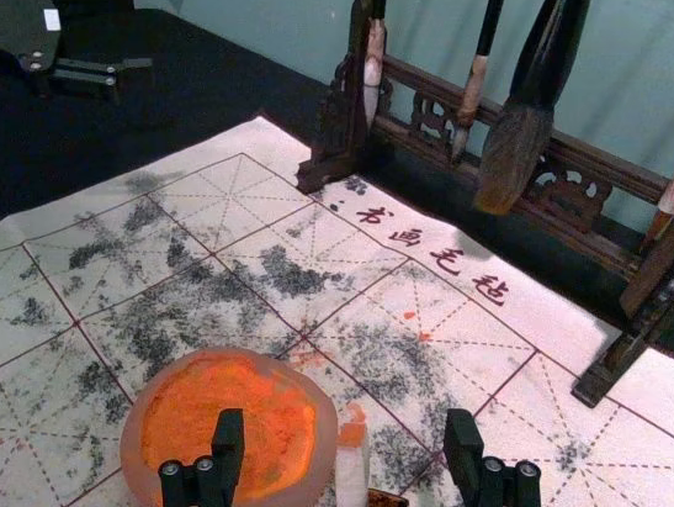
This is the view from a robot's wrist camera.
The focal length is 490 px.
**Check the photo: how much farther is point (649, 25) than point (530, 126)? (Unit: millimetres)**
73

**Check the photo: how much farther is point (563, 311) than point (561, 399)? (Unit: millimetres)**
47

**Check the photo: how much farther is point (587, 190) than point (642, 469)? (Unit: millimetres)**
36

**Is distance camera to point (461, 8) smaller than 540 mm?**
Yes

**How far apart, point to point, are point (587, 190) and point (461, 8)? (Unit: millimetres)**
222

